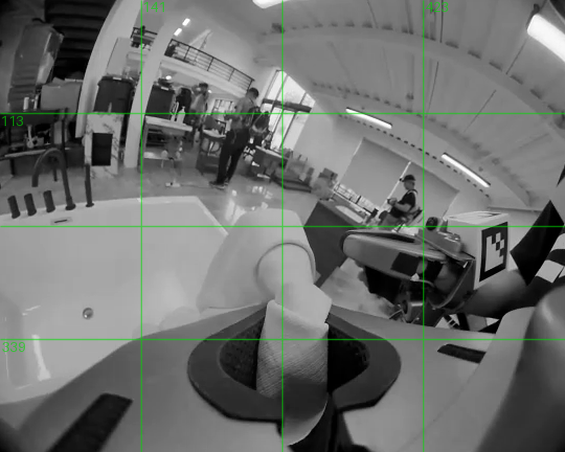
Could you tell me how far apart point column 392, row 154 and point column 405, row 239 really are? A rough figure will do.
I get 584 centimeters.
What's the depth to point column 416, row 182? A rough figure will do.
That's 397 centimeters.
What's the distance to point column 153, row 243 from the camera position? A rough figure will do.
Roughly 66 centimeters from the viewpoint.
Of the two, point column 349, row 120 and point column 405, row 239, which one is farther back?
point column 349, row 120
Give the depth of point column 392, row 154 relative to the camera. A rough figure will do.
426 centimeters or so.
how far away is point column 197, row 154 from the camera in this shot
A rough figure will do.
Roughly 302 centimeters from the viewpoint.
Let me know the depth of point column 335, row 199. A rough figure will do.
I'd say 527 centimeters.
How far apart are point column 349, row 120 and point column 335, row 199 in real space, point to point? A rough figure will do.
Close to 290 centimeters.
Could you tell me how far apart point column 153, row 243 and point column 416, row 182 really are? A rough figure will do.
roughly 604 centimeters
